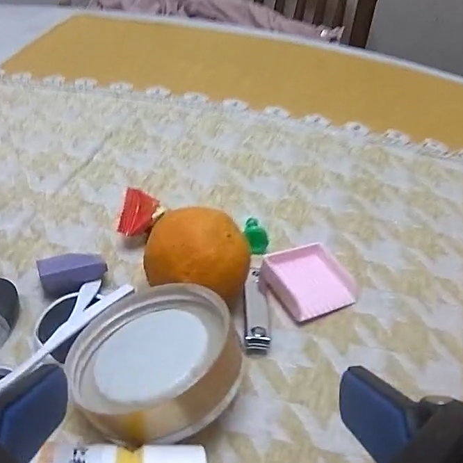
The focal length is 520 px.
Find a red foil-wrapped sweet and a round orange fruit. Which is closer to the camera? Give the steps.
Red foil-wrapped sweet: at (137, 210), depth ≈ 29.6 cm
Round orange fruit: at (197, 251), depth ≈ 24.0 cm
Comparison: 24.0 < 29.6
Closer to the camera: round orange fruit
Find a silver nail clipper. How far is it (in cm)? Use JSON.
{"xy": [256, 317], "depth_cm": 26.2}
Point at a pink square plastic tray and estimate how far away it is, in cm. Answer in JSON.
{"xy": [309, 289], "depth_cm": 28.2}
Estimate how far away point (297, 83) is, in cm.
47.0
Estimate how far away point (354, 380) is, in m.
0.116
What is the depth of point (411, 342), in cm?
26.5
